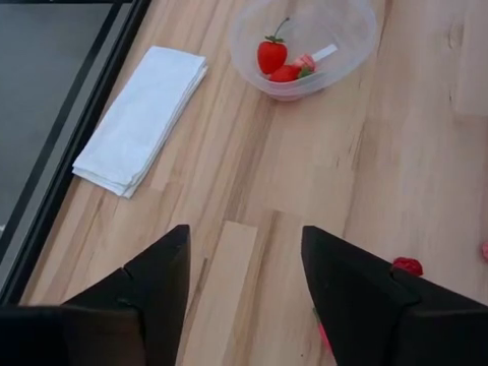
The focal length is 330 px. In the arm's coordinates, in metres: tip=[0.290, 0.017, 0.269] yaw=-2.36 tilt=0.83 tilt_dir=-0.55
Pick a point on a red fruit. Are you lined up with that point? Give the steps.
Red fruit: pixel (271, 50)
Spot straight below the gripper: (291, 313)
Gap right in the image ≈ 0.009 m (measured in the arm's xy plane; from this camera angle, the point appears left of the landing spot)
Gap up in the image ≈ 0.315 m
Image right, in the arm's axes = (cos(yaw), sin(yaw)) = (cos(-2.36), sin(-2.36)) = (-0.710, -0.704)
Image up, in the arm's axes = (-sin(yaw), cos(yaw)) = (0.704, -0.710)
Move = gap right × image right + gap up × image up = 0.009 × (-0.710, -0.704) + 0.315 × (0.704, -0.710) = (0.215, -0.230) m
Target = tip + move = (0.290, 0.017) + (0.215, -0.230) = (0.505, -0.213) m
Distance to move = √(0.215² + (-0.230)²) = 0.315 m
Lined up (within 0.02 m)? 0.315 ≥ 0.02, so no
